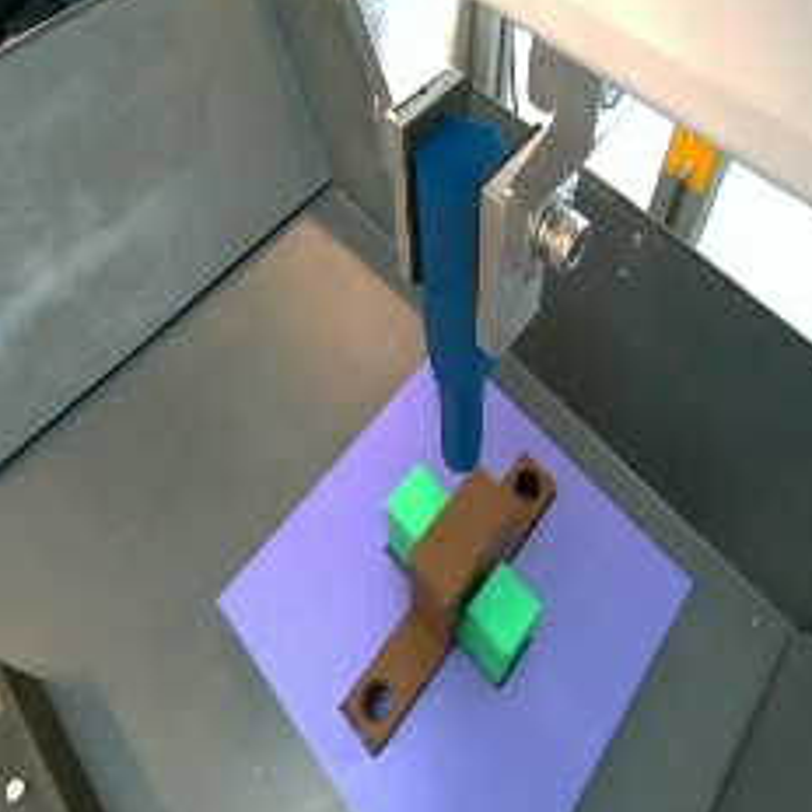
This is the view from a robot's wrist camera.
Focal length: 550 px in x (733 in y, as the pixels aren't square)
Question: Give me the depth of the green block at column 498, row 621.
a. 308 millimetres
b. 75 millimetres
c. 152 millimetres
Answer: a

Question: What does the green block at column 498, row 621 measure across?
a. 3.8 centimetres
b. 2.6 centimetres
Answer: a

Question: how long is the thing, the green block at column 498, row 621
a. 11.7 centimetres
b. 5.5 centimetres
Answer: b

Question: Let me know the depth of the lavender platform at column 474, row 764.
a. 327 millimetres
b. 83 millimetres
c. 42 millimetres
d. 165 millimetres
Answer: a

